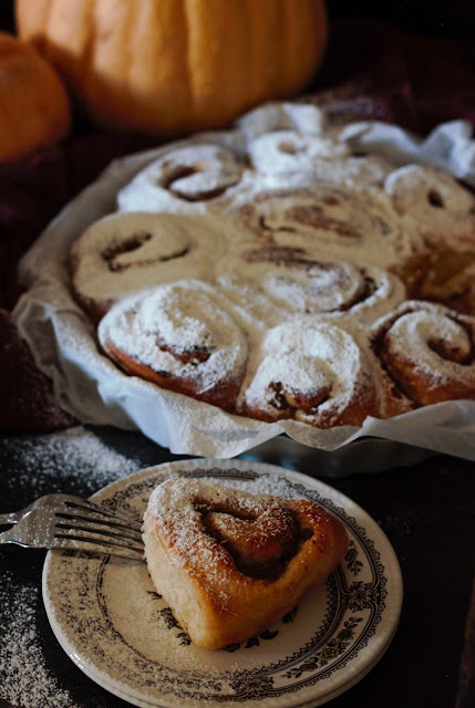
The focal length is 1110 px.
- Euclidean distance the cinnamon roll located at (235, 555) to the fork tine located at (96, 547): 6.8 centimetres
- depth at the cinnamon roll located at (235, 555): 48.2 centimetres
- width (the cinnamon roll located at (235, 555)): 8.5 centimetres
